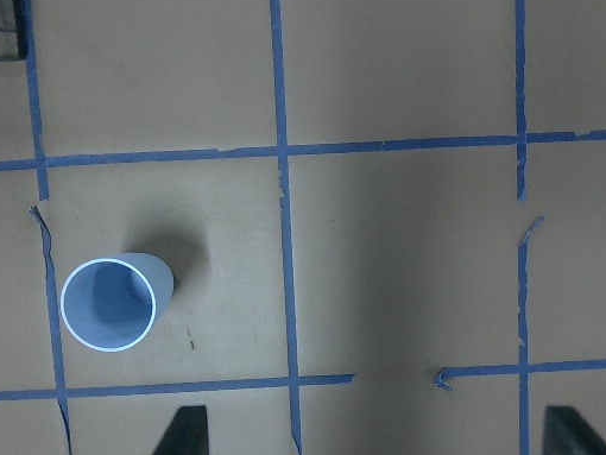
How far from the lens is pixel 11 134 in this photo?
0.56 metres

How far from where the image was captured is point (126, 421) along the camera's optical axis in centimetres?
59.0

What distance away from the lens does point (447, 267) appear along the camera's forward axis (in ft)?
1.84

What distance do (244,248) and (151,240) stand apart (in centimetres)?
9.4

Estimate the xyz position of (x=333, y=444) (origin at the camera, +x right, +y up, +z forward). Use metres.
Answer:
(0.032, -0.230, 0.585)

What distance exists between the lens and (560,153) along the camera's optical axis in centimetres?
54.4

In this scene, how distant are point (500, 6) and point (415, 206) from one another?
21.4cm

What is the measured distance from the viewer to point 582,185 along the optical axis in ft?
1.79

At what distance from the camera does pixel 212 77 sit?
0.55 m

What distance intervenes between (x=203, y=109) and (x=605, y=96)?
0.40 m

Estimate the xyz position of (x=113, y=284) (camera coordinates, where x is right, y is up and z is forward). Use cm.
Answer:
(-18.7, -5.6, 55.6)

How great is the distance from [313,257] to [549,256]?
24.4 centimetres

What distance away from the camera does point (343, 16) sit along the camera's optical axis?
1.759ft

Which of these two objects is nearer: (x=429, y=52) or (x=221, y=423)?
(x=429, y=52)

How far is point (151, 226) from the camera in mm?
567

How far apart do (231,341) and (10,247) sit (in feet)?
0.80

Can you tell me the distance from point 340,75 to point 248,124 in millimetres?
103

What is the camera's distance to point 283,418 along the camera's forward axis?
58.4cm

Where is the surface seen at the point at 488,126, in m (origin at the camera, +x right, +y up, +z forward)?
(0.187, 0.102, 0.543)

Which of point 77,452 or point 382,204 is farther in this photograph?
point 77,452
